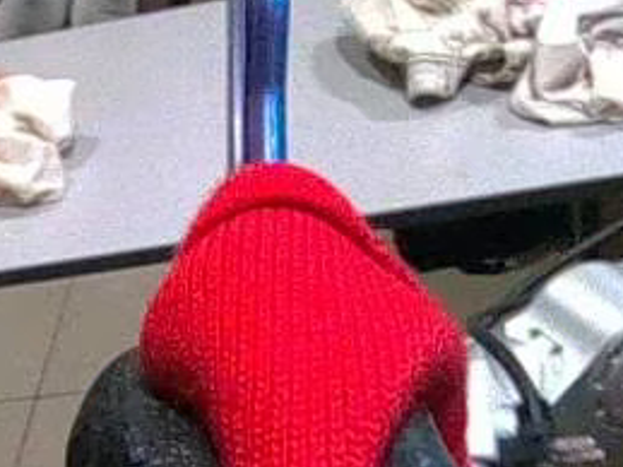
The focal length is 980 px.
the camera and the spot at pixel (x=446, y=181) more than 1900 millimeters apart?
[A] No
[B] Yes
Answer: [A]
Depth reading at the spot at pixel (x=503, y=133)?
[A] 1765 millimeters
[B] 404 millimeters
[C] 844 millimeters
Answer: [C]
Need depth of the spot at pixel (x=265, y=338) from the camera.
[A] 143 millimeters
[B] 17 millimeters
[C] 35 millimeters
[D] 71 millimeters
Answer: [D]
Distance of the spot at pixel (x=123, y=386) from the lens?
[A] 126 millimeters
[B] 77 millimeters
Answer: [B]
